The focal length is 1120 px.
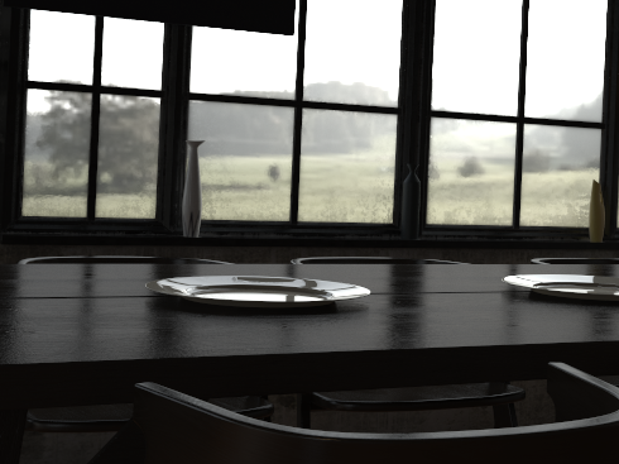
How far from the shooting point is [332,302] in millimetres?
2639

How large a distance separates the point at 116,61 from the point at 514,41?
1.97 meters

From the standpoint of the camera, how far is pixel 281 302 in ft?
8.05

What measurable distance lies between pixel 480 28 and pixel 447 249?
1.09 meters

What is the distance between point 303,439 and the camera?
1.40m

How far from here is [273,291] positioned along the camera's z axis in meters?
2.82

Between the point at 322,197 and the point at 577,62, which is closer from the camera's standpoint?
the point at 322,197

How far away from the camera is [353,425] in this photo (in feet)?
16.8

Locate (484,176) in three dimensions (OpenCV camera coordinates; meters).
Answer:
(0.86, -0.27, 5.43)

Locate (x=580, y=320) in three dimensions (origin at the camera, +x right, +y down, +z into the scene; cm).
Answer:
(60, 20, 247)

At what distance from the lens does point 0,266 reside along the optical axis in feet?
10.6

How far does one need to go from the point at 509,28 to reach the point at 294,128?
49.1 inches

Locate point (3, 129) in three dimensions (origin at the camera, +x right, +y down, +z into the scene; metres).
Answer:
(-1.20, -0.41, 4.53)

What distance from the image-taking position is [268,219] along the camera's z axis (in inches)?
197

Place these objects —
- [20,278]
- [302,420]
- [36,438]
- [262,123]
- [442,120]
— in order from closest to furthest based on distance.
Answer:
1. [20,278]
2. [302,420]
3. [36,438]
4. [262,123]
5. [442,120]

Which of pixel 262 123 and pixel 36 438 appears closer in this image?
pixel 36 438

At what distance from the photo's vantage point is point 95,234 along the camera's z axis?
4670 millimetres

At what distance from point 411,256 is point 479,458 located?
379 centimetres

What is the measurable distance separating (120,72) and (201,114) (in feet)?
1.26

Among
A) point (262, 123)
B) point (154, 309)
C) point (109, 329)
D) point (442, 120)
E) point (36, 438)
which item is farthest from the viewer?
point (442, 120)

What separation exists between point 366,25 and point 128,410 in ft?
8.11

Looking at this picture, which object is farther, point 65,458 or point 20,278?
point 65,458

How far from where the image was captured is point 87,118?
15.3ft
